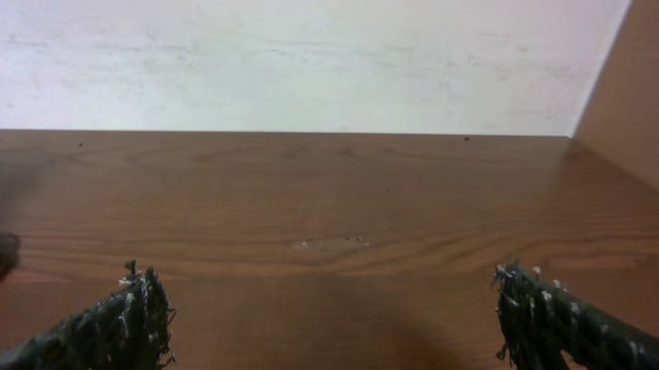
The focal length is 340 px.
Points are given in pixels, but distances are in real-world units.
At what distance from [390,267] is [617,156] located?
50.4 cm

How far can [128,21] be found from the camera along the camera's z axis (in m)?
0.493

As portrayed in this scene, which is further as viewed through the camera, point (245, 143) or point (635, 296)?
point (245, 143)

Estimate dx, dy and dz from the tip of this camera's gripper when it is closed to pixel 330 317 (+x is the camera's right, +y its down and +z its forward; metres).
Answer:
(0.003, 0.078, 0.188)

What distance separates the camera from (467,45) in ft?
1.818

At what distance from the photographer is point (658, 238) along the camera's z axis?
389 mm

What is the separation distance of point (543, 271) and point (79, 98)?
2.296 feet

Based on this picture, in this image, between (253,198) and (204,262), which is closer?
(204,262)

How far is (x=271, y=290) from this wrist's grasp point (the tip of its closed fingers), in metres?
0.225

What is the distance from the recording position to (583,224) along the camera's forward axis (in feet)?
1.339

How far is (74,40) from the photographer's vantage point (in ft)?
1.642

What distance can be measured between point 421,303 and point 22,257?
0.391 metres

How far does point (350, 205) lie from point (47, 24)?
0.517m

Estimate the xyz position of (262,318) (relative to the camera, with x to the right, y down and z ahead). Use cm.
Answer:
(-5.4, 11.3, 27.9)

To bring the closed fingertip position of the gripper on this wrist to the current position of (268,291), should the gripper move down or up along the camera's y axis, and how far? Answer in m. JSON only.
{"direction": "down", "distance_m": 0.064}

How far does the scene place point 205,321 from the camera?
27.5cm

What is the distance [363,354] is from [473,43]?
0.517m

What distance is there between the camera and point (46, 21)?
485 millimetres

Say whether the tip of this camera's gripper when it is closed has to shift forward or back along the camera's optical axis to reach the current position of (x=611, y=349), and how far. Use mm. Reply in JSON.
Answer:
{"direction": "back", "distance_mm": 36}

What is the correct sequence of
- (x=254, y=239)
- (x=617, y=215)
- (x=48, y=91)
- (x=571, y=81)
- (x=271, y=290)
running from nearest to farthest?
(x=271, y=290) → (x=254, y=239) → (x=617, y=215) → (x=48, y=91) → (x=571, y=81)

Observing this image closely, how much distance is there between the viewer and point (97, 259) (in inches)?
13.00

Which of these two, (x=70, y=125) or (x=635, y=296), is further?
(x=70, y=125)

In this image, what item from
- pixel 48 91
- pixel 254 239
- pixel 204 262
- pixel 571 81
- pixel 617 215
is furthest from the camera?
pixel 571 81

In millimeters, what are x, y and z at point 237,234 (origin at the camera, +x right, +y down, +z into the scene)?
(-98, 57, 368)

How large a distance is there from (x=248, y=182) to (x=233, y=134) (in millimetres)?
176

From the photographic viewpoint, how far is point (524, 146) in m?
0.606

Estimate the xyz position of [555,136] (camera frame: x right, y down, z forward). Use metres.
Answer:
(0.451, -0.093, 0.652)
